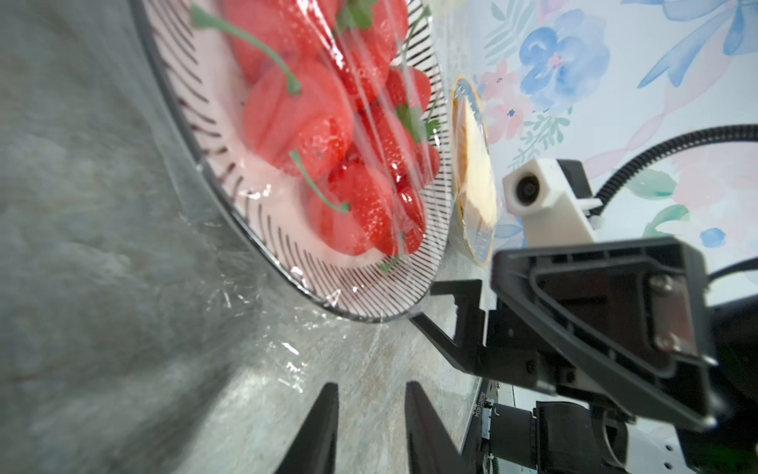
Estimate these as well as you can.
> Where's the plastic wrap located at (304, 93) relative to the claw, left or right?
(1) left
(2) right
(1)
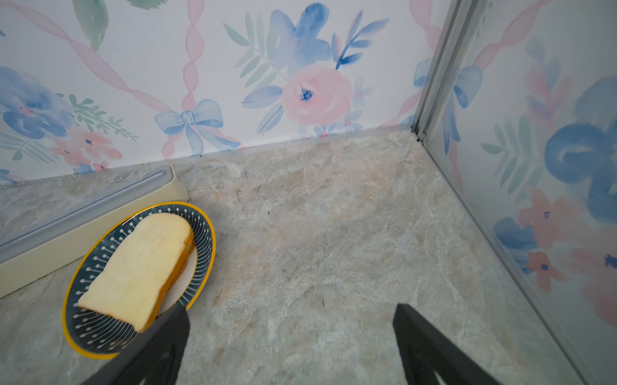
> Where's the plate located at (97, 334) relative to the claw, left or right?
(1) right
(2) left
(2)
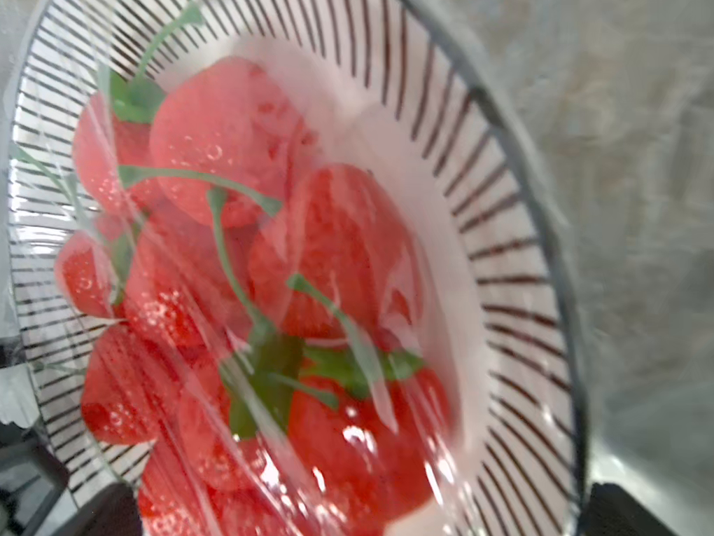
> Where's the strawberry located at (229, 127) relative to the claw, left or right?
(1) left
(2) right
(1)
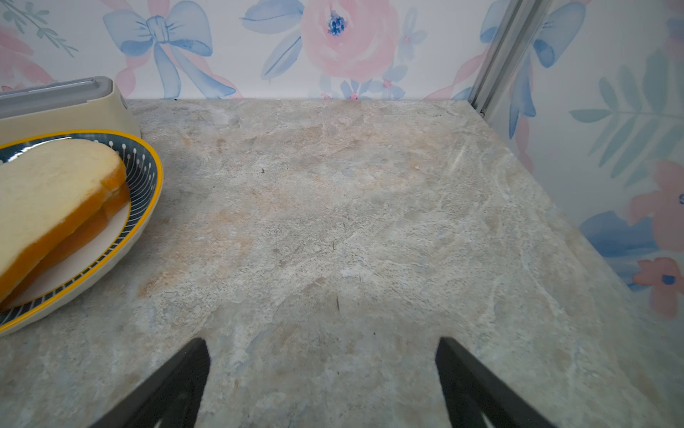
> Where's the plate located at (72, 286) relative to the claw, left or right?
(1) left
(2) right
(1)
